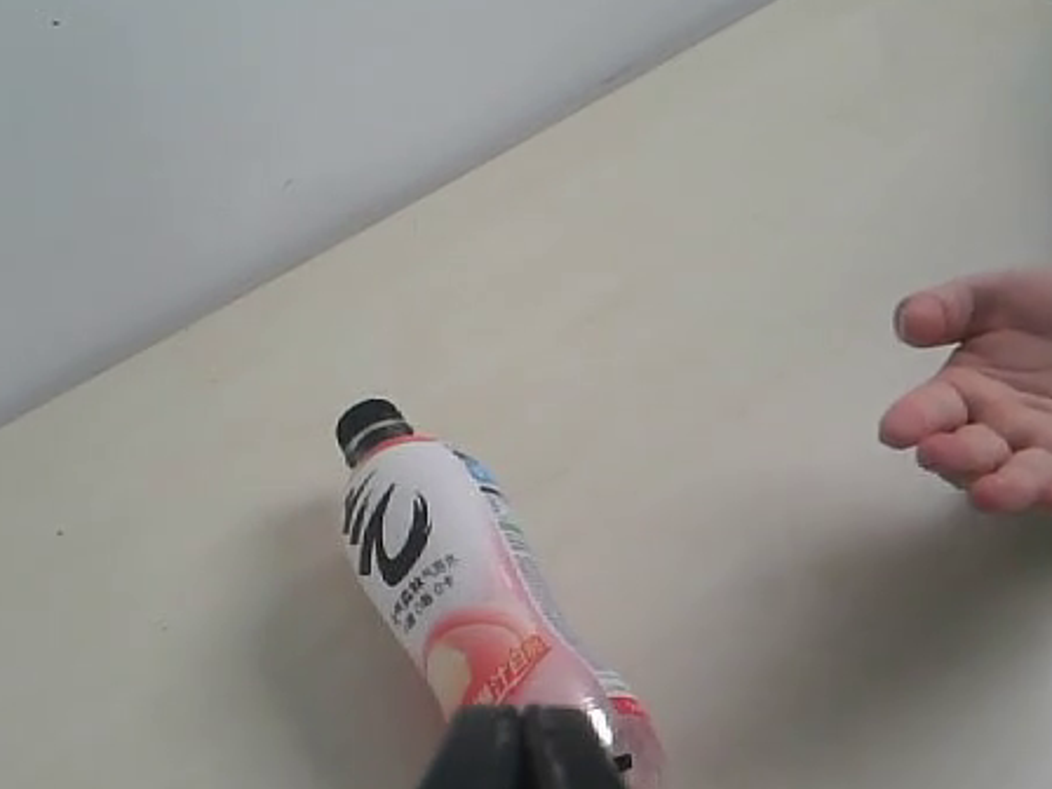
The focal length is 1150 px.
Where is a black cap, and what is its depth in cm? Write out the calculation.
Pixel: (372, 423)
Edges: (340, 442), (397, 411)
Apparent span = sqrt((397 - 340)**2 + (442 - 411)**2) = 65 px
True span ~ 2.9 cm
Depth = focal length * true span / apparent span = 1150 * 2.9 / 65 = 51.3 cm
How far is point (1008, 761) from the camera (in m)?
0.437
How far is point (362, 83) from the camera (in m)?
0.604
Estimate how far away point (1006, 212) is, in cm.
65.6
